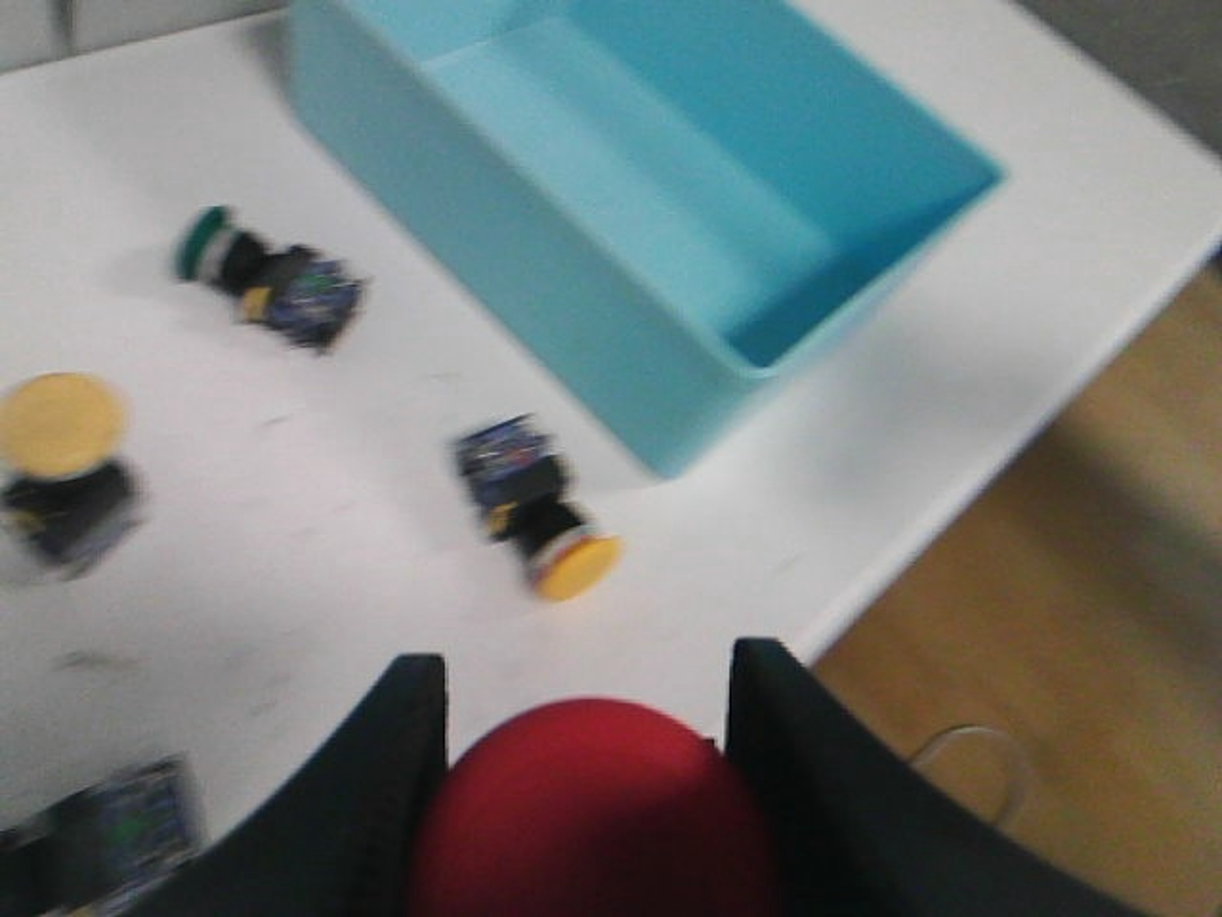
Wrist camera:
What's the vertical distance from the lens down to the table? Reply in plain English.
It's 36.1 cm up.
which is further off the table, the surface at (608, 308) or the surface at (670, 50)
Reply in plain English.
It's the surface at (608, 308).
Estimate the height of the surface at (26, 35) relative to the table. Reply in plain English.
It's 2.3 cm up.
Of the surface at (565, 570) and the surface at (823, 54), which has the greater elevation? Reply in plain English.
The surface at (823, 54) is higher.
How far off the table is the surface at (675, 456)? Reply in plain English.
It's 2.5 cm up.
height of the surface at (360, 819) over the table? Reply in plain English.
Its height is 28.5 cm.
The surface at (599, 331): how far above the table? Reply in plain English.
Its height is 5.5 cm.
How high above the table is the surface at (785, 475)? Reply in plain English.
Its height is 0.0 cm.
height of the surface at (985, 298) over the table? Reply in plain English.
Its height is 0.0 cm.
